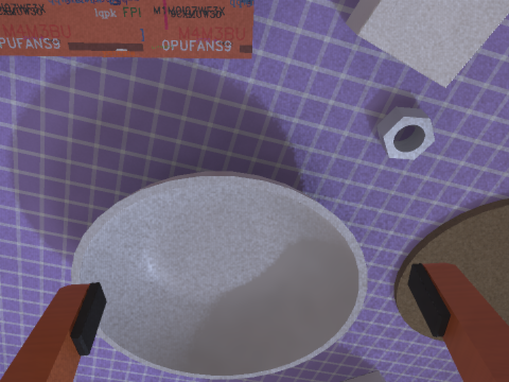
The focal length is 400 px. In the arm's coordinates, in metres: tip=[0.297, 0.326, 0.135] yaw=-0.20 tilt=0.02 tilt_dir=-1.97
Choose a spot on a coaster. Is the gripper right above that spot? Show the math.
Coaster: pixel (503, 260)
Where the gripper would land: (248, 182)
Offset right in the image: about 0.111 m
Offset up in the image: about -0.068 m
Image right, in the arm's axes = (cos(yaw), sin(yaw)) = (cos(-0.20), sin(-0.20)) = (0.980, -0.199)
Image up, in the arm's axes = (-sin(yaw), cos(yaw)) = (0.199, 0.980)
Move = offset right * image right + offset up * image up = 0.111 * (0.980, -0.199) + (-0.068) * (0.199, 0.980) = (0.095, -0.089) m
Target = tip + move = (0.297, 0.326) + (0.095, -0.089) = (0.392, 0.237) m
Length of the move = sqrt(0.095^2 + (-0.089)^2) = 0.130 m
Lined up (within 0.02 m)? 0.130 >= 0.02, so no
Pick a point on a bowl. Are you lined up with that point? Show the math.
Bowl: pixel (222, 275)
Where the gripper would land: (248, 182)
Offset right in the image: about -0.015 m
Offset up in the image: about -0.068 m
Image right, in the arm's axes = (cos(yaw), sin(yaw)) = (cos(-0.20), sin(-0.20)) = (0.980, -0.199)
Image up, in the arm's axes = (-sin(yaw), cos(yaw)) = (0.199, 0.980)
Move = offset right * image right + offset up * image up = -0.015 * (0.980, -0.199) + (-0.068) * (0.199, 0.980) = (-0.028, -0.064) m
Target = tip + move = (0.297, 0.326) + (-0.028, -0.064) = (0.269, 0.262) m
Length of the move = sqrt((-0.028)^2 + (-0.064)^2) = 0.070 m
Lined up (within 0.02 m)? 0.070 >= 0.02, so no
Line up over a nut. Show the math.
Nut: pixel (413, 141)
Where the gripper would land: (248, 182)
Offset right in the image: about 0.060 m
Offset up in the image: about -0.005 m (measured parallel to the ground, though from here the point appears above the landing spot)
Image right, in the arm's axes = (cos(yaw), sin(yaw)) = (cos(-0.20), sin(-0.20)) = (0.980, -0.199)
Image up, in the arm's axes = (-sin(yaw), cos(yaw)) = (0.199, 0.980)
Move = offset right * image right + offset up * image up = 0.060 * (0.980, -0.199) + (-0.005) * (0.199, 0.980) = (0.058, -0.017) m
Target = tip + move = (0.297, 0.326) + (0.058, -0.017) = (0.355, 0.309) m
Length of the move = sqrt(0.058^2 + (-0.017)^2) = 0.060 m
Lined up to begin with (within 0.02 m)? 0.060 >= 0.02, so no
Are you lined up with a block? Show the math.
Block: pixel (429, 31)
Where the gripper would land: (248, 182)
Offset right in the image: about 0.054 m
Offset up in the image: about 0.036 m
Image right, in the arm's axes = (cos(yaw), sin(yaw)) = (cos(-0.20), sin(-0.20)) = (0.980, -0.199)
Image up, in the arm's axes = (-sin(yaw), cos(yaw)) = (0.199, 0.980)
Move = offset right * image right + offset up * image up = 0.054 * (0.980, -0.199) + 0.036 * (0.199, 0.980) = (0.060, 0.025) m
Target = tip + move = (0.297, 0.326) + (0.060, 0.025) = (0.357, 0.351) m
Length of the move = sqrt(0.060^2 + 0.025^2) = 0.065 m
Lined up (within 0.02 m)? 0.065 >= 0.02, so no
